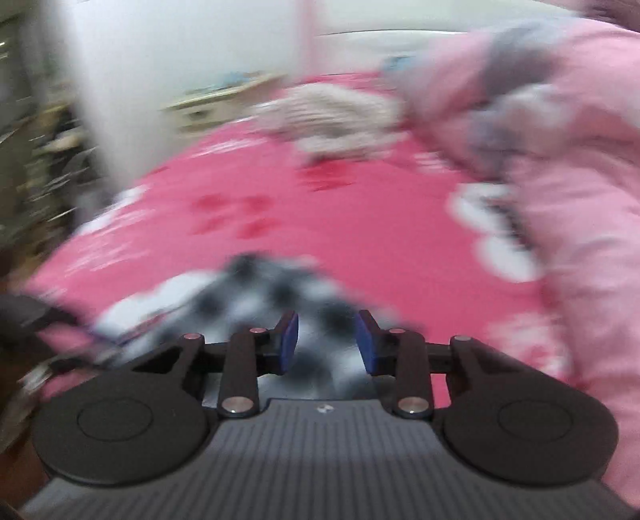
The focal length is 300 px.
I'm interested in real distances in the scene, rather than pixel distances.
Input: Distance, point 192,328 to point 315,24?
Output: 136.5 cm
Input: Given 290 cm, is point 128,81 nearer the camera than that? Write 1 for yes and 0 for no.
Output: 1
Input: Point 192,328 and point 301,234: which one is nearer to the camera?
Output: Point 192,328
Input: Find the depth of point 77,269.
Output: 40.5 cm
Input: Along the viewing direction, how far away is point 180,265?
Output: 38.7 cm
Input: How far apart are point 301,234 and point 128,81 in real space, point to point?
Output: 162.8 cm
